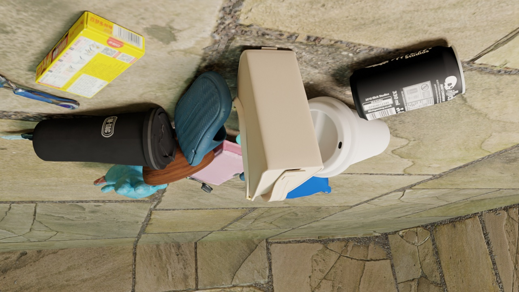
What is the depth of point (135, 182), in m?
0.773
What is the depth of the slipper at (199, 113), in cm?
60.4
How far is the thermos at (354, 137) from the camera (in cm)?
66.9
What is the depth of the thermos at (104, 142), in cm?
63.9
